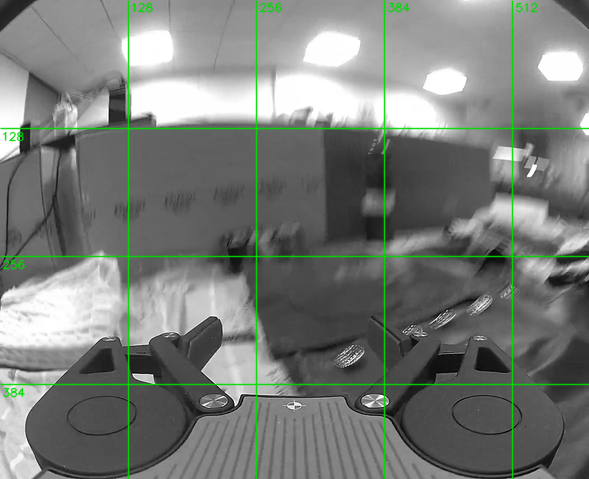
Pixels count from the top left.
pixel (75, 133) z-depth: 398 millimetres
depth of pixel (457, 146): 643 millimetres
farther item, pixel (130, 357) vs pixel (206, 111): pixel (206, 111)
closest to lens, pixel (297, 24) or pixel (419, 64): pixel (297, 24)
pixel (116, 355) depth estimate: 74 millimetres
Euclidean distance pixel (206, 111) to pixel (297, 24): 1921 millimetres
